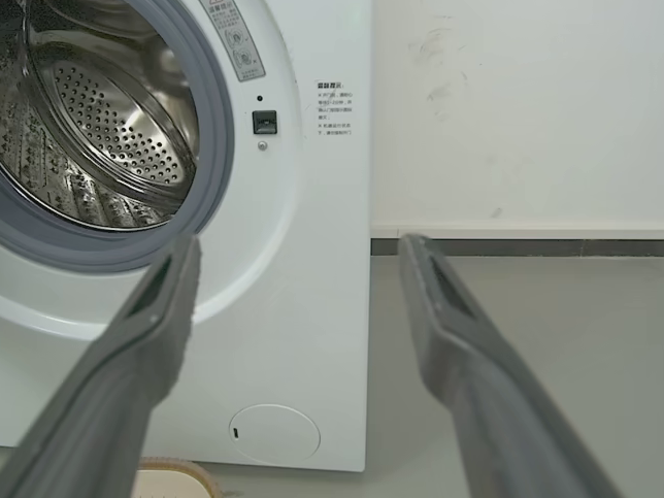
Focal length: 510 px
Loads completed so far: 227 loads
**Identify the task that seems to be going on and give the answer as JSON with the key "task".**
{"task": "loading or unloading a washing machine"}

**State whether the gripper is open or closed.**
Open

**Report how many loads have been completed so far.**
So far, 227 loads have been completed.

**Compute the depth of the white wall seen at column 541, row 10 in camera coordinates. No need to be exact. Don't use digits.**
ninety-two centimetres

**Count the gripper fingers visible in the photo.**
Two

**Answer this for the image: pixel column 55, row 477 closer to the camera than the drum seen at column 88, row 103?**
yes

